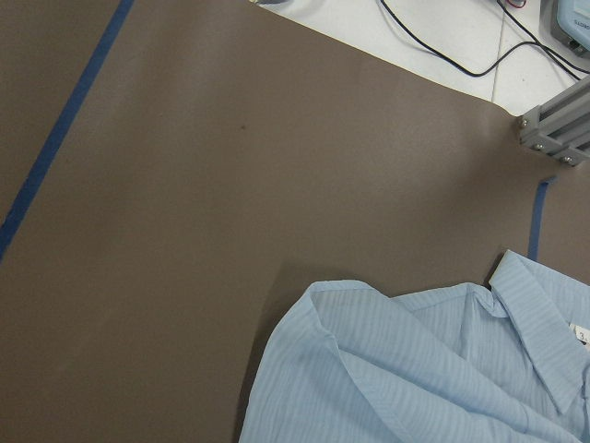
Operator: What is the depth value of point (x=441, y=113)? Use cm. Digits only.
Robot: 39.7
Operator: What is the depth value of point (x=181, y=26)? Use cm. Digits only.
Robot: 35.1
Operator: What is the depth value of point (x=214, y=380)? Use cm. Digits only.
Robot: 28.8
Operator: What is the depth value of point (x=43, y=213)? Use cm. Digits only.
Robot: 28.7
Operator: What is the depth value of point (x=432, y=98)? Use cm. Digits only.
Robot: 39.9
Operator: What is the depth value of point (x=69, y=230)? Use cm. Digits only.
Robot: 28.9
